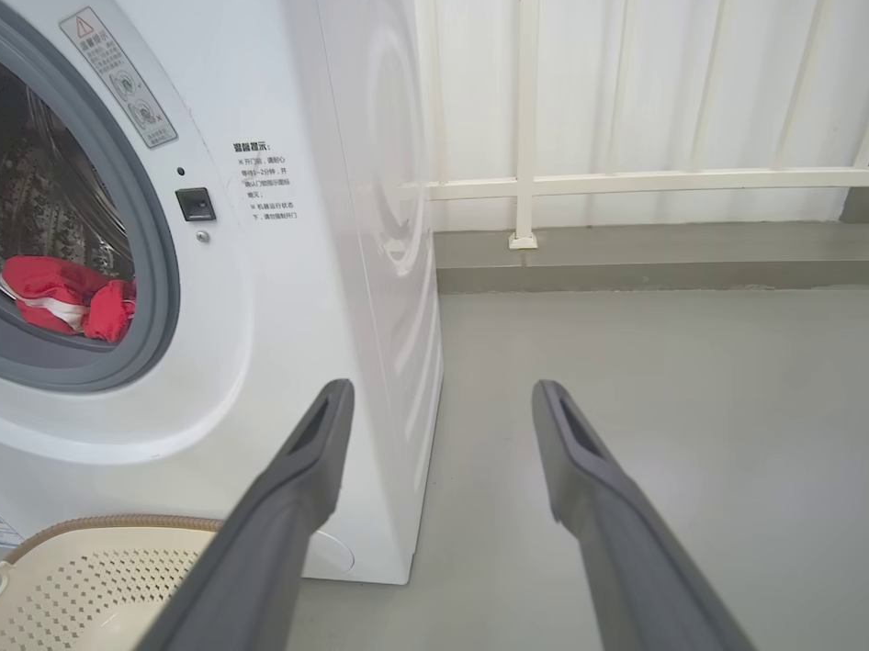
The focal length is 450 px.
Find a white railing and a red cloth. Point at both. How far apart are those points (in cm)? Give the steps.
White railing: at (528, 185), depth ≈ 118.4 cm
Red cloth: at (75, 303), depth ≈ 47.6 cm
Difference across the image ≈ 75.5 cm
Depth difference = 118.4 - 47.6 = 70.8 cm
Distance = √(difference across the image² + depth difference²) = √(75.5² + 70.8²) = 103.5 cm
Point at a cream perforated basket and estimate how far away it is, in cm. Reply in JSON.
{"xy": [92, 576], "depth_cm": 54.0}
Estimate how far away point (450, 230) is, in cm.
138.1
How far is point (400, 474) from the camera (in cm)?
50.0
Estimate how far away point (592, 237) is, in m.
1.291
